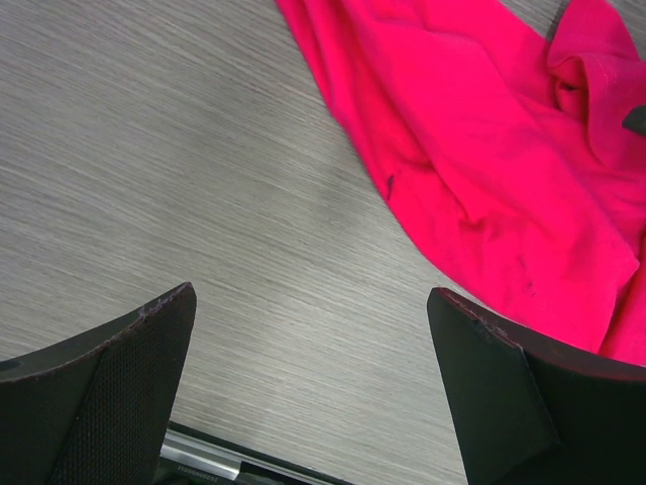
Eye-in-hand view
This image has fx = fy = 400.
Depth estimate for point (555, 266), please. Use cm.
It's about 29.6 cm away.
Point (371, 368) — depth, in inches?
Its depth is about 12.3 in.
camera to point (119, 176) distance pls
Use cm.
Around 27.6 cm.
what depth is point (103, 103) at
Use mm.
Roughly 268 mm.
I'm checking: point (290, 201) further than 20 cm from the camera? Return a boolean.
true
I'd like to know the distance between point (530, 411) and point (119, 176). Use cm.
Roughly 28.2 cm.
